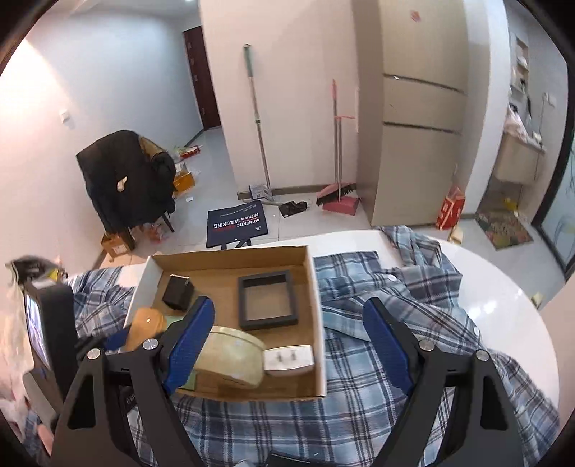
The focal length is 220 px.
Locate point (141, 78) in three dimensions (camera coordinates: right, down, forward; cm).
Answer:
(-177.5, -197.2, 169.7)

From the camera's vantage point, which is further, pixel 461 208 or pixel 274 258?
pixel 461 208

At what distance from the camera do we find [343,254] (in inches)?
12.66

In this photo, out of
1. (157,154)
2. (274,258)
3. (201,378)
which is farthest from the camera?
(157,154)

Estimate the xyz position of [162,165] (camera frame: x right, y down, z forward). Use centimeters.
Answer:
(-74.3, -44.4, 111.9)

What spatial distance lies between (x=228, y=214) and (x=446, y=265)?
154.8cm

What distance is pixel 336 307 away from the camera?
0.26m

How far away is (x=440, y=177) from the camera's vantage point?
1050 mm

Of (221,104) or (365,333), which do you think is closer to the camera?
(365,333)

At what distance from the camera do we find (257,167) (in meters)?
1.58

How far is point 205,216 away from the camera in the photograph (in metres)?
1.67

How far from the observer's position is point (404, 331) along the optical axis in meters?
0.08

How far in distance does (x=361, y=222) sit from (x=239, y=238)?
818mm

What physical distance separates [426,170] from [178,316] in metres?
1.32

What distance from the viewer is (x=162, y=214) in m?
1.33

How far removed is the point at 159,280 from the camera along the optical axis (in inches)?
11.77

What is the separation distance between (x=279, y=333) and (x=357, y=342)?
0.09 m
